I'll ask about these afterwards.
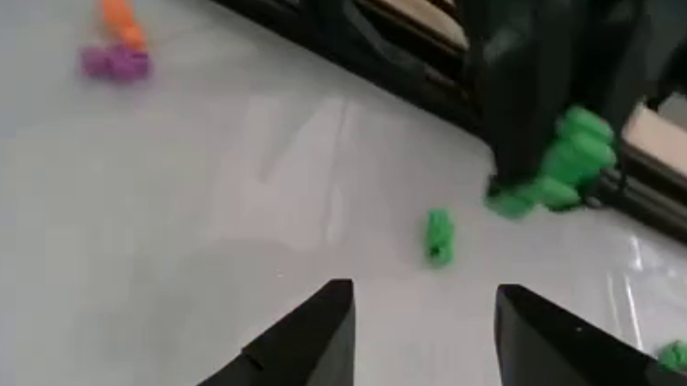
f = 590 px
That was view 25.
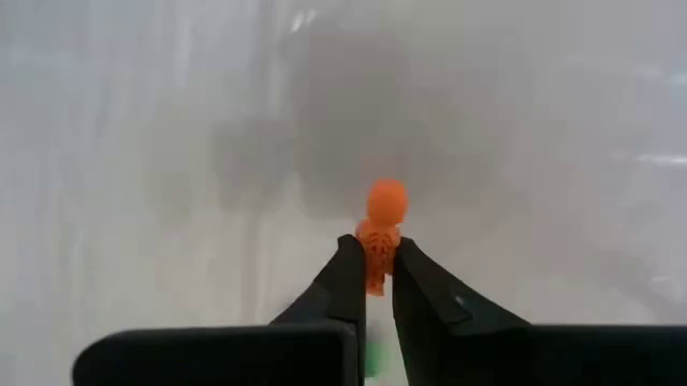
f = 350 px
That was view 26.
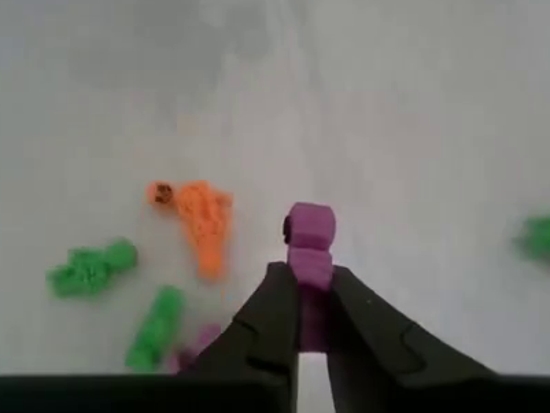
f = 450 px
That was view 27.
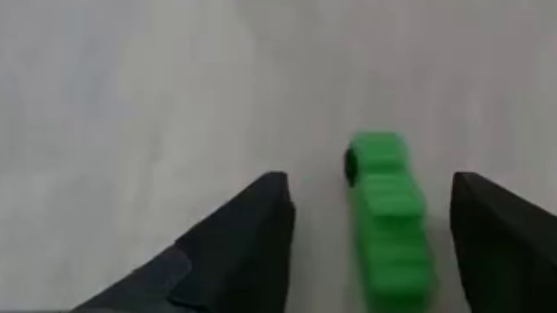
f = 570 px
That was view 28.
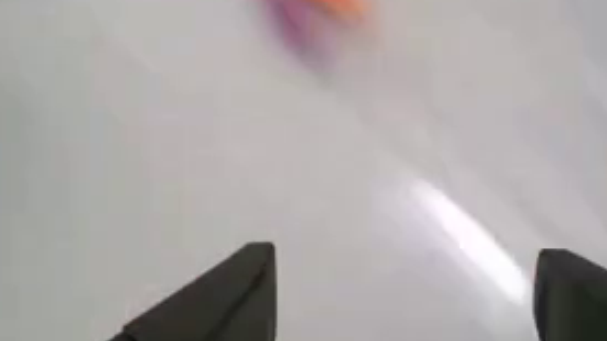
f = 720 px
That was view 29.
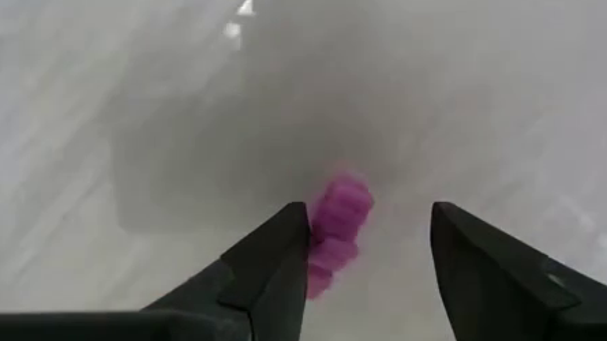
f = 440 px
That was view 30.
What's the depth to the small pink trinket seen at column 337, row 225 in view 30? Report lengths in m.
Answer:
The small pink trinket seen at column 337, row 225 in view 30 sits about 0.109 m away.
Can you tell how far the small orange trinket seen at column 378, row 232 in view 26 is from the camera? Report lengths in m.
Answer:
It's about 0.099 m away.
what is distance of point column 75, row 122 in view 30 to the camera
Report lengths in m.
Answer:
Maybe 0.115 m.
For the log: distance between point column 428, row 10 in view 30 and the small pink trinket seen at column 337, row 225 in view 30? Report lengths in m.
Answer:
About 0.061 m, straight-line.
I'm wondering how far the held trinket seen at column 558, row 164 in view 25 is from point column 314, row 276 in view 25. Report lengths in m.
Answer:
Around 0.197 m, point to point.
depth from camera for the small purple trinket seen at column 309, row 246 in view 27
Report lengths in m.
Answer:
Around 0.109 m.
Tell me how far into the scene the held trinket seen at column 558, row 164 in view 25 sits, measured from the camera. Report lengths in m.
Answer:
I'd say 0.138 m.
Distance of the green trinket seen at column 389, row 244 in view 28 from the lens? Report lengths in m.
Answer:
The green trinket seen at column 389, row 244 in view 28 sits about 0.103 m away.
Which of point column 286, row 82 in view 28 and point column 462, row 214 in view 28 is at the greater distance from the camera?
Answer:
That would be point column 286, row 82 in view 28.
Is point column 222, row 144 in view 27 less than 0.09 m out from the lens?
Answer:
no
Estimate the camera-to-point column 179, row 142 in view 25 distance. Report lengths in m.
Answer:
About 0.321 m.
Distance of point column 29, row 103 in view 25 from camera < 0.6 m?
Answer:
yes
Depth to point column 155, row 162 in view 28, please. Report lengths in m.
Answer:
0.119 m from the camera.
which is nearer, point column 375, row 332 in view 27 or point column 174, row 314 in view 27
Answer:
The closer one is point column 375, row 332 in view 27.
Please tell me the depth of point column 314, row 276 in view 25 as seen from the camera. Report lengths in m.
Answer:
Point column 314, row 276 in view 25 sits about 0.316 m away.
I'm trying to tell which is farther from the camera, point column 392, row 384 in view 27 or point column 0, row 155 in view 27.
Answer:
Point column 0, row 155 in view 27 is the more distant one.
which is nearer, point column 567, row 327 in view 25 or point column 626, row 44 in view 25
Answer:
Point column 567, row 327 in view 25 sits closer.
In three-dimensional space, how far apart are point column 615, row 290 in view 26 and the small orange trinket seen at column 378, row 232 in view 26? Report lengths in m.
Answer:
They're about 0.095 m apart.
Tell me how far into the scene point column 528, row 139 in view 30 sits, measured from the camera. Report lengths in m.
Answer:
I'd estimate 0.122 m.
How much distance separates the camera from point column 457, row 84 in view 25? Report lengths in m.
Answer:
Somewhere near 0.450 m.
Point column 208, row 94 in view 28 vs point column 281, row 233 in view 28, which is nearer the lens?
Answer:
Point column 281, row 233 in view 28, it seems.
